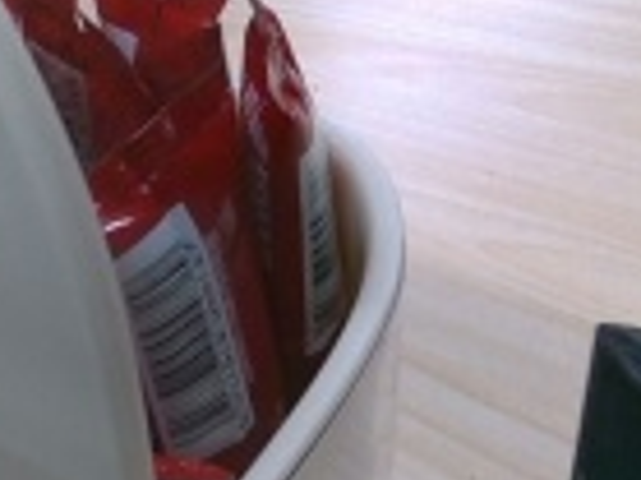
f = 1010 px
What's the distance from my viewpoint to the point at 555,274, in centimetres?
I'd estimate 30.4 centimetres.
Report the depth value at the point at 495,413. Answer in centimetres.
It's about 26.9 centimetres away.
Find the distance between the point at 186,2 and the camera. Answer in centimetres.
That's 12.4 centimetres.
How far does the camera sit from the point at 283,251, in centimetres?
The depth is 12.3 centimetres.
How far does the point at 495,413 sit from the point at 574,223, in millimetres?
My estimate is 74 millimetres.
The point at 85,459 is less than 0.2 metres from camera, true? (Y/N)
Y
